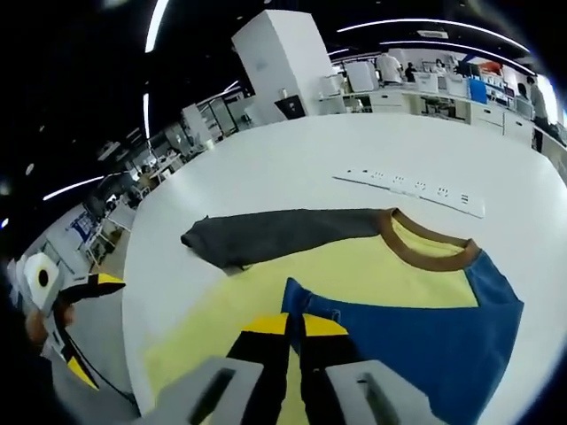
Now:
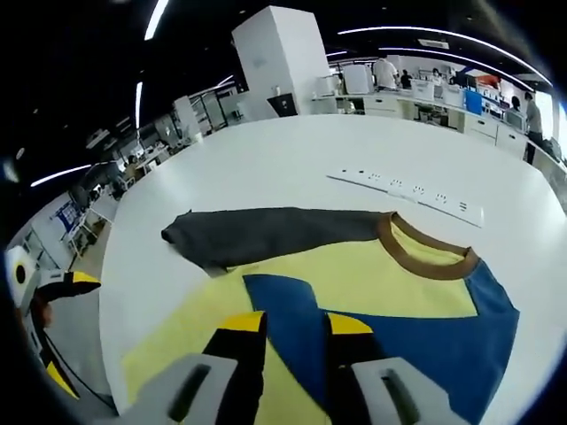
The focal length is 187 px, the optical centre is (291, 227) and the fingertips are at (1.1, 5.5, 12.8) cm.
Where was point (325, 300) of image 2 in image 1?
[331, 293]
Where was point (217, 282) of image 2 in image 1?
[234, 280]
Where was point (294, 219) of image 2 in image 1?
[303, 219]
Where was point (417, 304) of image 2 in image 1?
[418, 295]
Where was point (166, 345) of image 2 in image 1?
[188, 340]
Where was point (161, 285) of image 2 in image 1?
[182, 286]
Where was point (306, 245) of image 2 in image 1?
[314, 243]
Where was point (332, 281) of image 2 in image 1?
[337, 275]
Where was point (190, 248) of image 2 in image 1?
[208, 250]
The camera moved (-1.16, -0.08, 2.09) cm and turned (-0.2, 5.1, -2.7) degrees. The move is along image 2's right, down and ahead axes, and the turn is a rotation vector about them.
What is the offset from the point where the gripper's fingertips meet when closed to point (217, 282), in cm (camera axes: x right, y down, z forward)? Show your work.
Match in image 1: (234, 280)
Lens distortion: small
Corrected for the turn = (234, 280) rotated by (0.2, -5.1, 2.7) degrees = (213, 278)
Shift in x = 213 - 217 = -4 px, too small to triangulate
Estimated depth: about 21.6 cm
Right of the camera: about -9.4 cm
Down from the camera: about 6.9 cm
From the fingertips = (right, down, depth) - fingertips = (-9.4, 6.9, 21.6) - (1.1, 5.5, 12.8) = (-10.5, 1.4, 8.8) cm
Between the fingers? no
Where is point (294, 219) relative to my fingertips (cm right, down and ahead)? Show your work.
Match in image 1: (303, 219)
Lens distortion: small
Corrected for the turn = (303, 219) rotated by (0.2, -5.1, 2.7) degrees = (287, 219)
Shift in x = 287 - 294 = -7 px, too small to triangulate
Estimated depth: about 27.0 cm
Right of the camera = (x - centre x) * depth / focal length = (294 - 291) * 27.0 / 187 = 0.4 cm
Down from the camera = (y - centre y) * depth / focal length = (219 - 227) * 27.0 / 187 = -1.2 cm
From the fingertips = (right, down, depth) - fingertips = (0.4, -1.2, 27.0) - (1.1, 5.5, 12.8) = (-0.7, -6.7, 14.2) cm
Between the fingers? no
